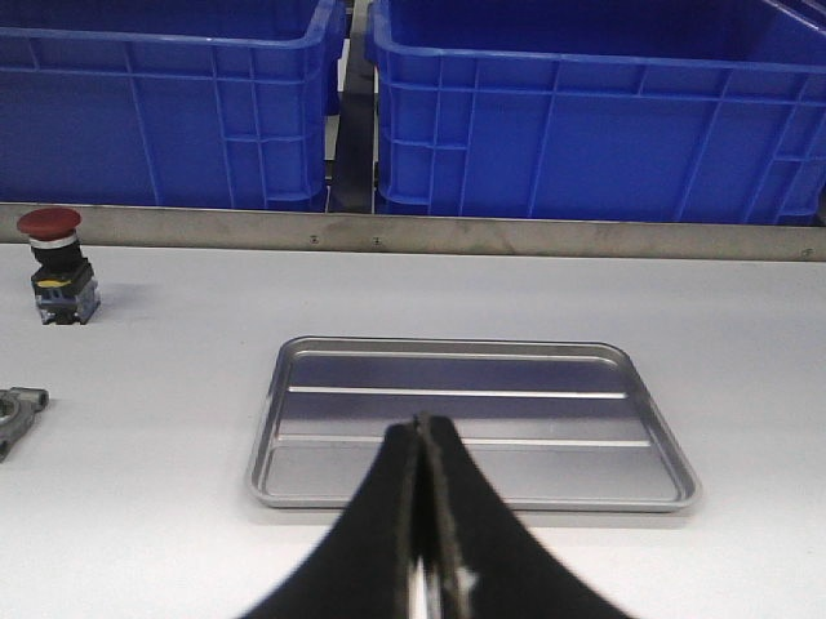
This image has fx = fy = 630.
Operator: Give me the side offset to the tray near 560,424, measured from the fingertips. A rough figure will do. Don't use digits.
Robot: right three inches
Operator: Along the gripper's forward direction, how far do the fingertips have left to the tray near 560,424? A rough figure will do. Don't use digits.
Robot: nine inches
